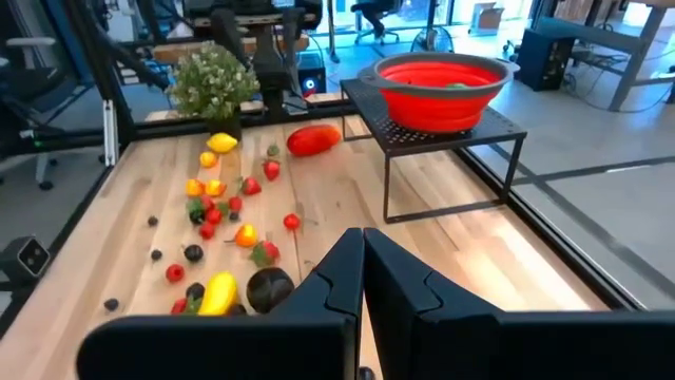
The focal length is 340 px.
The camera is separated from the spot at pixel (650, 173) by 207.0 cm.
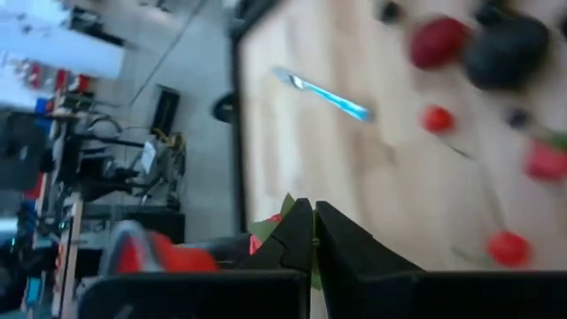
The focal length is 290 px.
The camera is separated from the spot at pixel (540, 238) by 20.8 cm.
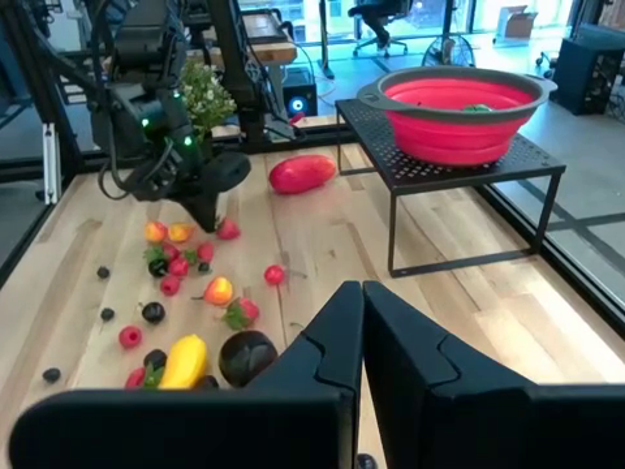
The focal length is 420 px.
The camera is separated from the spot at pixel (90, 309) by 52.8 cm.
